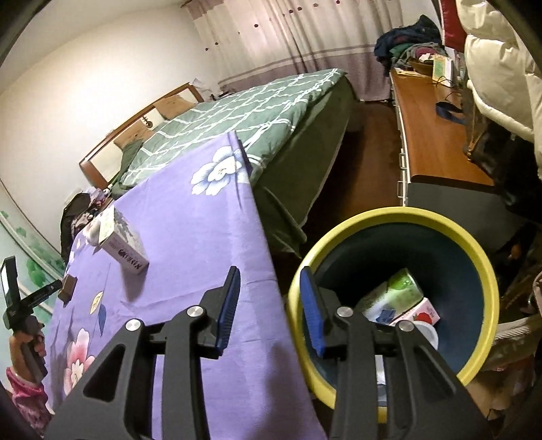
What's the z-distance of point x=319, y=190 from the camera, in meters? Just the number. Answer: 0.988
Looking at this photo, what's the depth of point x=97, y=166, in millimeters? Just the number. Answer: 1628
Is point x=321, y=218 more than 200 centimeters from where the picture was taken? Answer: Nope.
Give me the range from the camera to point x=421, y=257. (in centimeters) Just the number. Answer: 22.2
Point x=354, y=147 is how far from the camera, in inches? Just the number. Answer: 63.5
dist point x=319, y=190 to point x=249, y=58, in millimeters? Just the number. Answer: 2693
